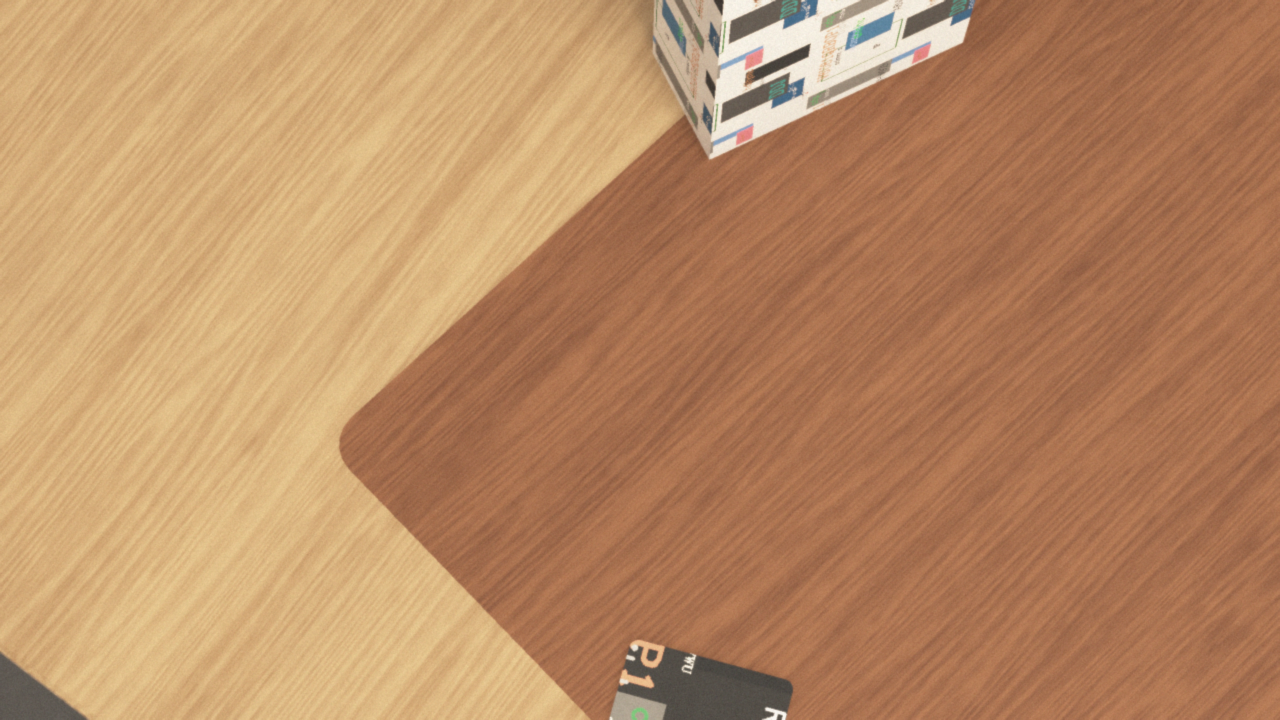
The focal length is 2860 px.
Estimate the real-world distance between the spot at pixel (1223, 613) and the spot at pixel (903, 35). Around 214 millimeters.
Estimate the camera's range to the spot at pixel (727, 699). Around 911 millimeters.
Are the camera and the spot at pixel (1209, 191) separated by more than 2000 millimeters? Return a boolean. False
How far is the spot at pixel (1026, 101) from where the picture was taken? Around 970 millimeters.
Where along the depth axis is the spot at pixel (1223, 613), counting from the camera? Around 921 millimeters.
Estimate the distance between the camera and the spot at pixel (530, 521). Around 927 millimeters.
